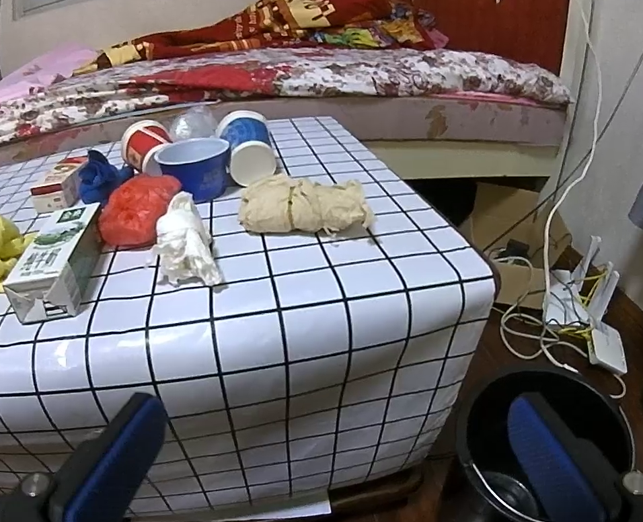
Q: What's the distance to the spot at x=212, y=163 from the camera position?
A: about 0.407 m
Q: So how far away from us is the spot at x=555, y=172 in this picture?
A: about 1.059 m
Q: Camera-to-spot at x=72, y=336 range?
A: about 0.248 m
Q: Which is at a greater distance from the camera, the spot at x=397, y=505 or the spot at x=370, y=176?
A: the spot at x=397, y=505
Q: How far is the spot at x=25, y=253 from me, looking through this camera?
A: about 0.271 m
Q: What distance is the spot at x=457, y=289 from the camera at?
A: about 0.299 m
Q: Find the real distance, not the image one, between the spot at x=555, y=172 and the spot at x=457, y=289.
A: about 1.001 m
